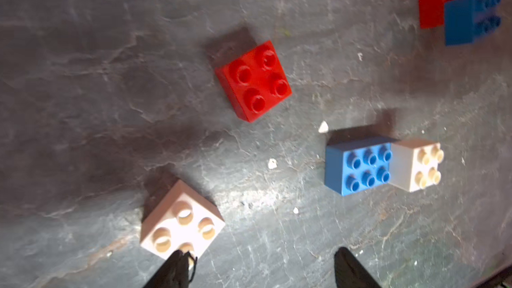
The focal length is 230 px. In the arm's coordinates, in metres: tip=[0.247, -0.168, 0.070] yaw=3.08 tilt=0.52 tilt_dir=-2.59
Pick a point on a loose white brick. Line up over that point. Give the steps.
Loose white brick: at (183, 219)
Where the gripper would land: (221, 199)
Offset right in the picture ≈ -0.026 m
Offset up in the picture ≈ 0.003 m
Picture right, in the arm's axes = (cos(yaw), sin(yaw)) = (cos(3.08), sin(3.08)) = (-0.998, 0.062)
Picture up, in the arm's axes = (-sin(yaw), cos(yaw)) = (-0.062, -0.998)
Move = offset right × picture right + offset up × picture up = -0.026 × (-0.998, 0.062) + 0.003 × (-0.062, -0.998) = (0.026, -0.005) m
Target = tip + move = (0.247, -0.168) + (0.026, -0.005) = (0.273, -0.173) m
Length of the move = √(0.026² + (-0.005)²) = 0.026 m
Already lined up (within 0.02 m)? 0.026 ≥ 0.02, so no
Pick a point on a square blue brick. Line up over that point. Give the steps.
Square blue brick: at (468, 17)
Where the gripper would land: (221, 199)
Offset right in the picture ≈ 0.180 m
Offset up in the picture ≈ 0.114 m
Picture right, in the arm's axes = (cos(yaw), sin(yaw)) = (cos(3.08), sin(3.08)) = (-0.998, 0.062)
Picture up, in the arm's axes = (-sin(yaw), cos(yaw)) = (-0.062, -0.998)
Move = offset right × picture right + offset up × picture up = 0.180 × (-0.998, 0.062) + 0.114 × (-0.062, -0.998) = (-0.187, -0.103) m
Target = tip + move = (0.247, -0.168) + (-0.187, -0.103) = (0.060, -0.271) m
Length of the move = √((-0.187)² + (-0.103)²) = 0.213 m
Already lined up (within 0.02 m)? 0.213 ≥ 0.02, so no
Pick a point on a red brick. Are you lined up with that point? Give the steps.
Red brick: at (254, 80)
Where the gripper would land: (221, 199)
Offset right in the picture ≈ 0.015 m
Offset up in the picture ≈ 0.070 m
Picture right, in the arm's axes = (cos(yaw), sin(yaw)) = (cos(3.08), sin(3.08)) = (-0.998, 0.062)
Picture up, in the arm's axes = (-sin(yaw), cos(yaw)) = (-0.062, -0.998)
Move = offset right × picture right + offset up × picture up = 0.015 × (-0.998, 0.062) + 0.070 × (-0.062, -0.998) = (-0.019, -0.069) m
Target = tip + move = (0.247, -0.168) + (-0.019, -0.069) = (0.228, -0.237) m
Length of the move = √((-0.019)² + (-0.069)²) = 0.072 m
Lined up (within 0.02 m)? 0.072 ≥ 0.02, so no
